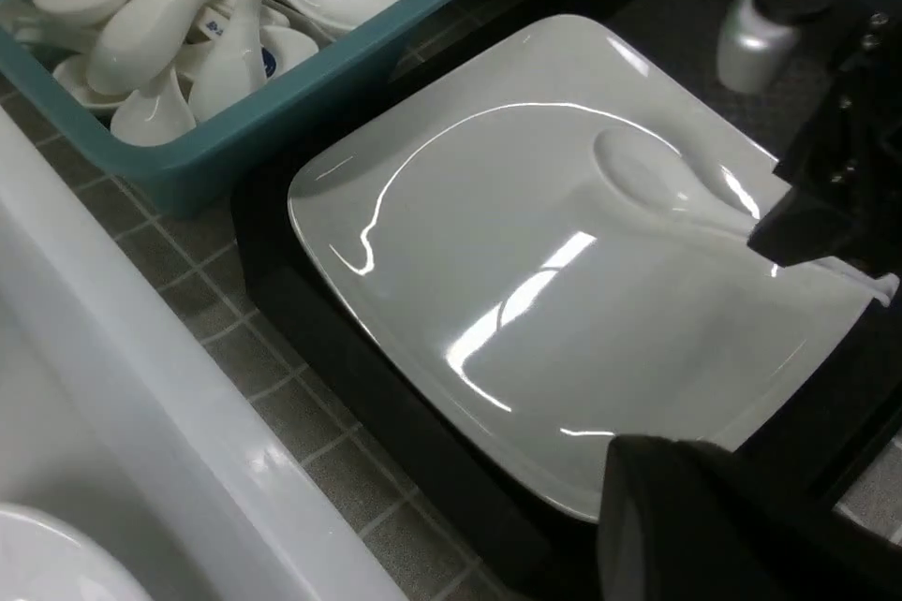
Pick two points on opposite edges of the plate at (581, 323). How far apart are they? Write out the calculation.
Actual size ≈ 24.6 cm
Edge pixels: (436, 82), (734, 447)
Size in pixels = √((734 - 436)² + (447 - 82)²) = 471 px
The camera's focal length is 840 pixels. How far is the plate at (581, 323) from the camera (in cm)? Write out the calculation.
Depth = focal length × actual size / size in pixels = 840 × 24.6 / 471 = 43.9 cm
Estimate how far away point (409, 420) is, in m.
0.376
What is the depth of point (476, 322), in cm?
42.3
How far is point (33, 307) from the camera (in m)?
0.343
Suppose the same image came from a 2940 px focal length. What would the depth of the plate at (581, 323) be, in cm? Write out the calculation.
Depth = focal length × actual size / size in pixels = 2940 × 24.6 / 471 = 153.6 cm
